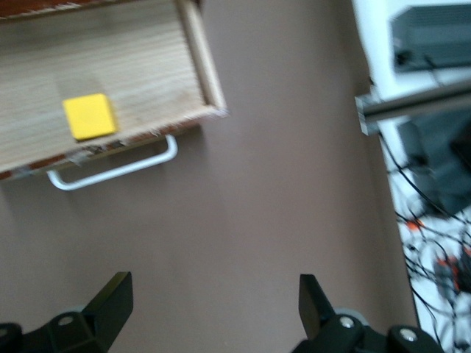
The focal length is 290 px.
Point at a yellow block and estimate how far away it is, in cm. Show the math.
Pixel: (90, 117)
Endpoints: (85, 95), (95, 137)
Size in the image = √((95 - 85)² + (137 - 95)²) = 43 px
True size ≈ 5.0 cm
Distance from the camera = focal length × true size / size in the image = 290 × 5.0 / 43 = 33.7 cm
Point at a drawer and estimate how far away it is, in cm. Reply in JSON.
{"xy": [140, 53], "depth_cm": 39.0}
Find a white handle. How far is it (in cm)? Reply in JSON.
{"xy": [169, 154], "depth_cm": 39.6}
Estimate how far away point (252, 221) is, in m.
0.575
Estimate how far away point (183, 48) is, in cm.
40.2
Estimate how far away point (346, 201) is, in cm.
61.6
